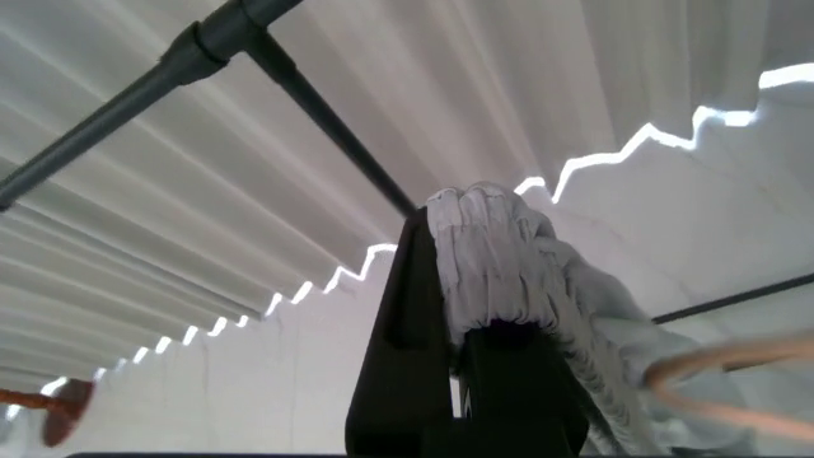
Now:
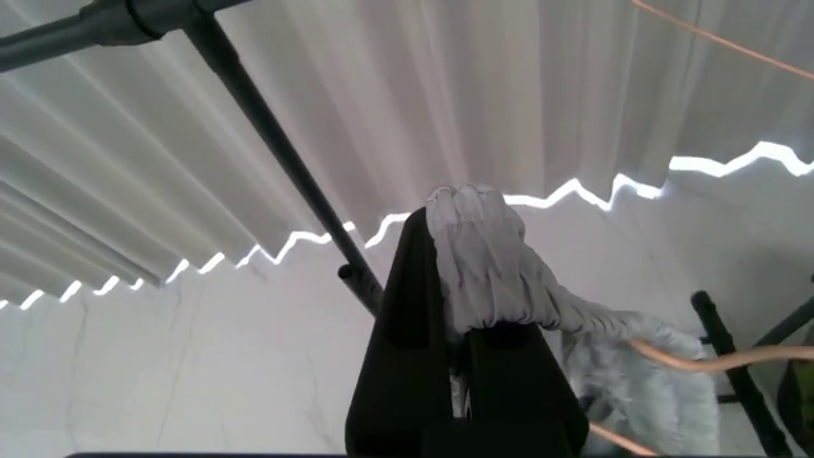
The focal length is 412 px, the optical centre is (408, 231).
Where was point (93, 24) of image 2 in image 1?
[173, 67]
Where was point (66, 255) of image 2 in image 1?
[180, 305]
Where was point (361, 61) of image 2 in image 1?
[401, 61]
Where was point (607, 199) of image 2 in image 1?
[690, 137]
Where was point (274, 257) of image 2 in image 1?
[357, 274]
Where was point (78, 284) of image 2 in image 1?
[194, 328]
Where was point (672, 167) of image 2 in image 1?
[763, 85]
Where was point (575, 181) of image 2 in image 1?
[649, 126]
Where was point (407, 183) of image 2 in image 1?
[469, 168]
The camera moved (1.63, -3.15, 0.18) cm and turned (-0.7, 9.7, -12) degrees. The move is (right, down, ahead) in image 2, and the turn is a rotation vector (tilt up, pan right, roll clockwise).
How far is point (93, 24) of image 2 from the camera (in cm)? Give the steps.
In image 1: (173, 67)
Lens distortion: too large to triangulate
Estimated depth ≈ 30.4 cm
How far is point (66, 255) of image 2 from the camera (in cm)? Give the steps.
In image 1: (180, 305)
Lens distortion: too large to triangulate
Estimated depth ≈ 157.2 cm
